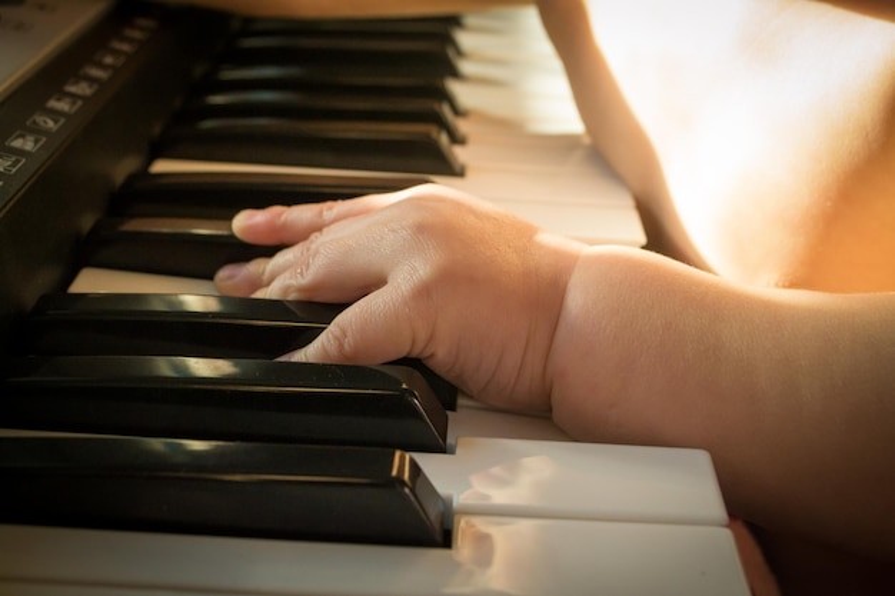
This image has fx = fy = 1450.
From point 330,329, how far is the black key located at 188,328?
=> 2.9 cm
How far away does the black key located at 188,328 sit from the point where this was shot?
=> 28.6 cm
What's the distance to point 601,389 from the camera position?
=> 27.7 cm
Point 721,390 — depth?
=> 27.4 cm
